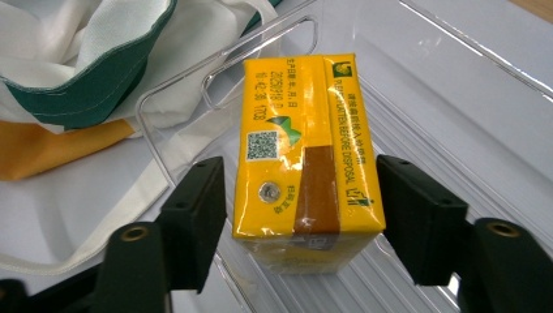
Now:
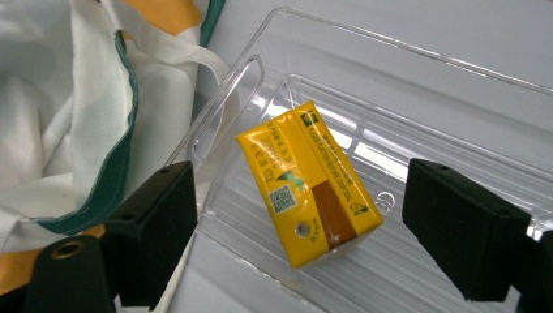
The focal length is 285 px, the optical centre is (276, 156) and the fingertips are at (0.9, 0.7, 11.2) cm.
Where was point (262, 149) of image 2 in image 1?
[268, 82]
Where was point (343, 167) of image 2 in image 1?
[359, 140]
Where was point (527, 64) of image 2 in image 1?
out of view
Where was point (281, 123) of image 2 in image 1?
[305, 63]
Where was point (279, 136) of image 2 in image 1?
[296, 76]
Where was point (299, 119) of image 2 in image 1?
[329, 66]
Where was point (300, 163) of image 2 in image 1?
[306, 114]
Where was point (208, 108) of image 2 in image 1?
[238, 44]
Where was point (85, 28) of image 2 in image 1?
out of view
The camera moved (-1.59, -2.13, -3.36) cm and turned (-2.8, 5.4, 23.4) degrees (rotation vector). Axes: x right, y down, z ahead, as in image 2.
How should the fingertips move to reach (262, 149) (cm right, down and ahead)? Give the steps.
Match in image 1: (268, 82)
Lens distortion: small
With the camera's turn undone = (268, 82) rotated by (2.8, -5.4, -23.4) degrees = (209, 81)
Disparity in y = 81 - 149 = -68 px
Pixels from centre = 81 - 156 = -75 px
Depth = (focal length × move down - pixels from centre × move ahead) / disparity = (285 × (-2.13) - (-75) × (-3.36)) / (-68) = (-607.05 - 252) / (-68) = -859.05 / (-68) = 12.6 cm
Right of the camera = (x - centre x) × depth / focal length = (262 - 276) × 12.6 / 285 = -0.6 cm
Down from the camera = (y - centre y) × depth / focal length = (149 - 156) × 12.6 / 285 = -0.3 cm
Offset = (right, down, depth) - fingertips = (-0.6, -0.3, 12.6) - (0.9, 0.7, 11.2) = (-1.5, -1.0, 1.4) cm
Between the fingers? no
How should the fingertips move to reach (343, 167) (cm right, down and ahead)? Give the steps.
Match in image 1: (359, 140)
Lens distortion: small
With the camera's turn undone = (359, 140) rotated by (2.8, -5.4, -23.4) degrees = (316, 101)
Disparity in y = 101 - 167 = -66 px
Pixels from centre = 101 - 156 = -55 px
Depth = (focal length × move down - pixels from centre × move ahead) / disparity = (285 × (-2.13) - (-55) × (-3.36)) / (-66) = (-607.05 - 184.8) / (-66) = -791.85 / (-66) = 12.0 cm
Right of the camera = (x - centre x) × depth / focal length = (343 - 276) × 12.0 / 285 = 2.8 cm
Down from the camera = (y - centre y) × depth / focal length = (167 - 156) × 12.0 / 285 = 0.5 cm
Offset = (right, down, depth) - fingertips = (2.8, 0.5, 12.0) - (0.9, 0.7, 11.2) = (1.9, -0.2, 0.8) cm
Between the fingers? maybe
